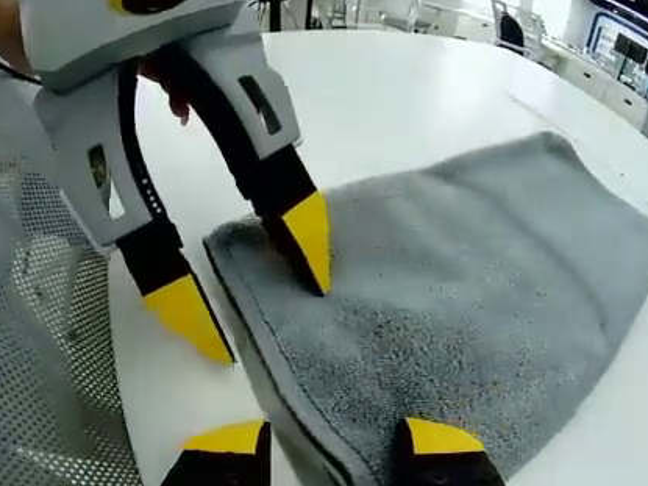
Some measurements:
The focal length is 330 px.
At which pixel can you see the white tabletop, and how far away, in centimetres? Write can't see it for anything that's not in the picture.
(434, 99), 37.2 centimeters
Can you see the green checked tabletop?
Nope.
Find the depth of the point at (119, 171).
The point at (119, 171) sits about 9.6 centimeters away.
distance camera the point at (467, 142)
Its depth is about 29.3 centimeters.
